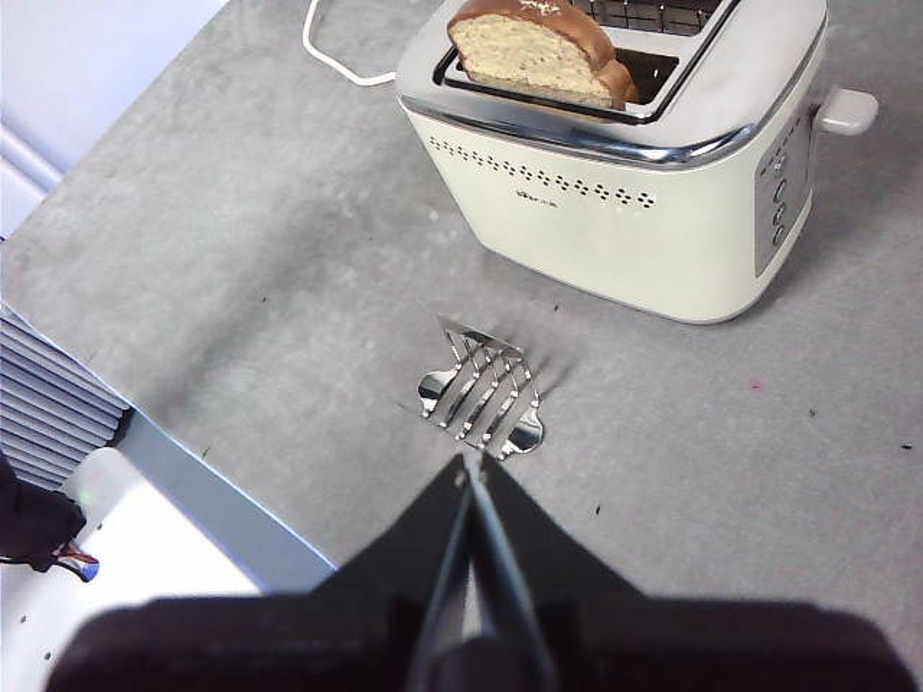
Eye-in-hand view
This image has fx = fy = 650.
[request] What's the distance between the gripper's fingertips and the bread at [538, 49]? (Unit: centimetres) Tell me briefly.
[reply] Around 29.7 centimeters to the bread at [538, 49].
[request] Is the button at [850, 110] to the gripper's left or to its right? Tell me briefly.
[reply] The button at [850, 110]? right.
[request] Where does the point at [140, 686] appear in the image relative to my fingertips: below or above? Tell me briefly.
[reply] In the image, the point at [140, 686] is below the fingertips.
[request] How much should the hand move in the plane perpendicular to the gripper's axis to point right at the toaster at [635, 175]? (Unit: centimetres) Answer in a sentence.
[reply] You'd go 8.4 centimeters right and 3.1 centimeters up.
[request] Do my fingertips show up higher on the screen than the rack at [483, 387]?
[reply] No.
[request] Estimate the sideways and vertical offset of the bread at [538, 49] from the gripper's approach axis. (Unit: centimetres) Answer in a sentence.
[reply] It's 3.5 centimeters right and 9.3 centimeters up in the gripper's frame.
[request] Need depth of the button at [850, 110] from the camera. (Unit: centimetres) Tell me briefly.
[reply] Estimated at 34.9 centimeters.
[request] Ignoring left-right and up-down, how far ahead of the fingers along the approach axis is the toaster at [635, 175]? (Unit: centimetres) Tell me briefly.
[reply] 24.3 centimeters or so.
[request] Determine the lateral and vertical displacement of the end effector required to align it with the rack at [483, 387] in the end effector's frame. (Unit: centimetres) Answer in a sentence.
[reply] The sideways and vertical offset from the gripper's axis to the rack at [483, 387] is 0.8 centimeters right and 14.1 centimeters down.
